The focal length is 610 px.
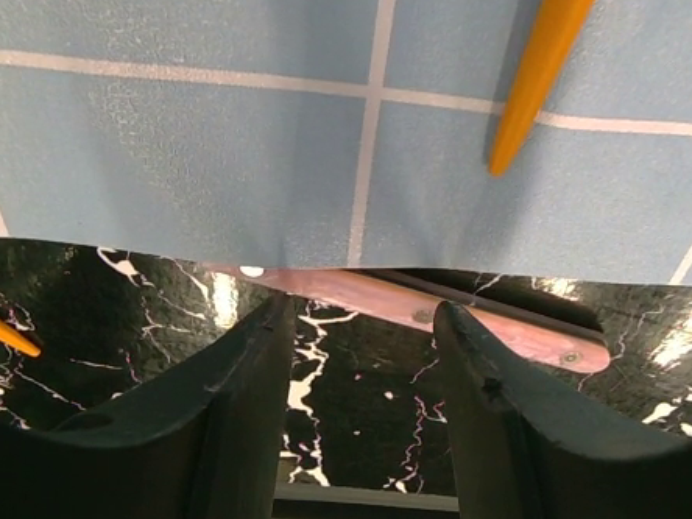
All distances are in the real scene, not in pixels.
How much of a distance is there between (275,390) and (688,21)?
10.5 cm

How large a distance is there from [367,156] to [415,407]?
0.367 feet

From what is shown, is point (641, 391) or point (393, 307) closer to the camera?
point (393, 307)

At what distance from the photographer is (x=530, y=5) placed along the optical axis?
0.334 feet

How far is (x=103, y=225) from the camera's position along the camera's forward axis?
0.149 meters

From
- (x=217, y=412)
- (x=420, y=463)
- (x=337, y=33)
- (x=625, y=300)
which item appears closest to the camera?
(x=217, y=412)

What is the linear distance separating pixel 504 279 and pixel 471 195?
33 millimetres

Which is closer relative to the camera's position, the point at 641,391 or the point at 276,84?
the point at 276,84

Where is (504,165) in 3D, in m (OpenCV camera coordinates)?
(0.033, -0.020, 0.126)

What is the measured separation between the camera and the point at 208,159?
0.132 m

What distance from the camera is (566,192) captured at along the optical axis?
0.436 ft

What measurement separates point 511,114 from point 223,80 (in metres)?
0.056

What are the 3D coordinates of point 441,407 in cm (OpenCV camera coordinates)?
(3.3, 5.1, 21.0)

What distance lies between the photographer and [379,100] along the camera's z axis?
0.118m

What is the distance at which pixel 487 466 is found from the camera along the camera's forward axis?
96 mm

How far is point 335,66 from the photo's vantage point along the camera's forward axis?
0.113 meters

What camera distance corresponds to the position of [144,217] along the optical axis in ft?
0.481

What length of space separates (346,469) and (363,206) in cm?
15.0

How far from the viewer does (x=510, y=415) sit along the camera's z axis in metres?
0.081

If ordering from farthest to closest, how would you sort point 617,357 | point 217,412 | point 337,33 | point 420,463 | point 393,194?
point 420,463 → point 617,357 → point 393,194 → point 337,33 → point 217,412

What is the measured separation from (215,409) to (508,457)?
40 millimetres

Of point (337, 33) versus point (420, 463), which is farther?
point (420, 463)

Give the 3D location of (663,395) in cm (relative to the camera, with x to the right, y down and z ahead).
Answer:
(10.5, 4.5, 19.7)
